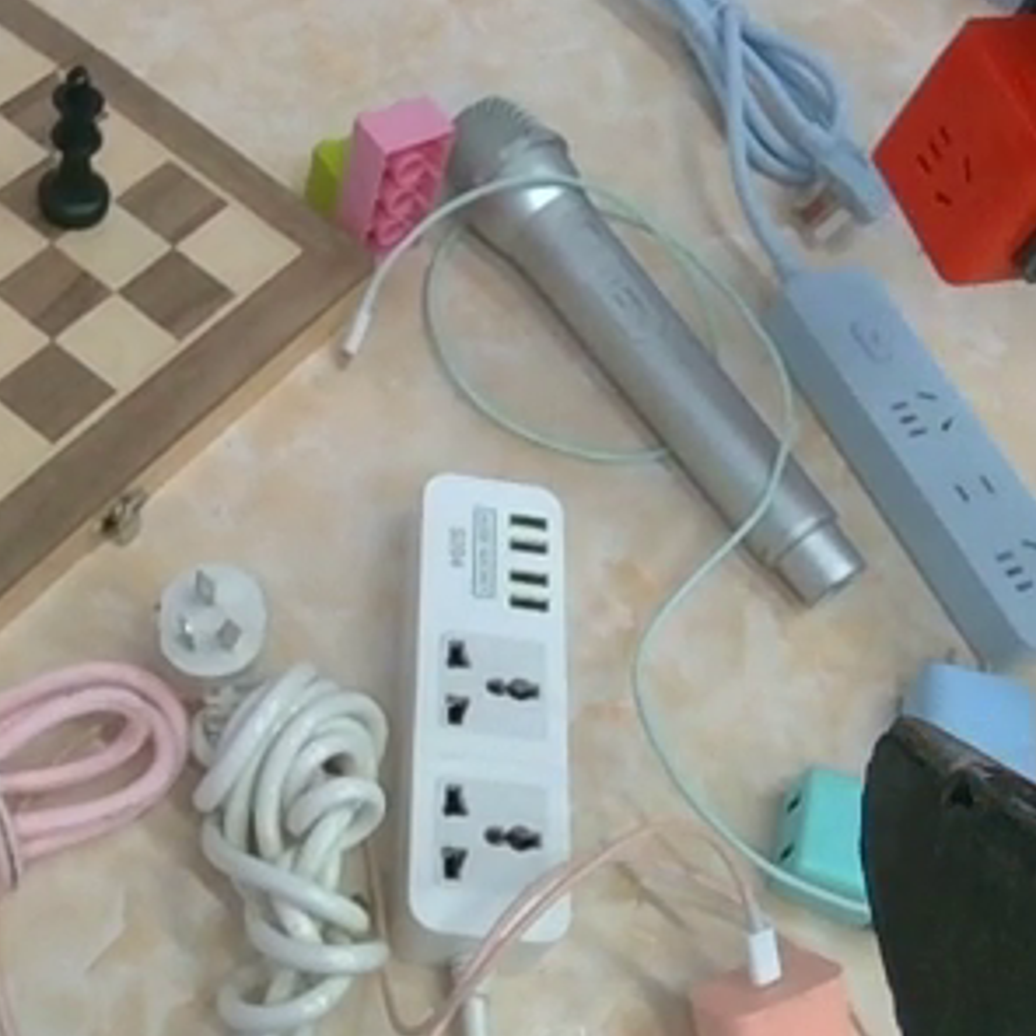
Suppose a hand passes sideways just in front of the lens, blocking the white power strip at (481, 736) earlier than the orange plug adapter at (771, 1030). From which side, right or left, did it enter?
left
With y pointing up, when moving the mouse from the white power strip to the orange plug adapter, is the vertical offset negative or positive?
negative
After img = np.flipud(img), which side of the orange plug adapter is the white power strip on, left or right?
left
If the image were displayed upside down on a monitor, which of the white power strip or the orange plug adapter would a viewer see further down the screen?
the white power strip
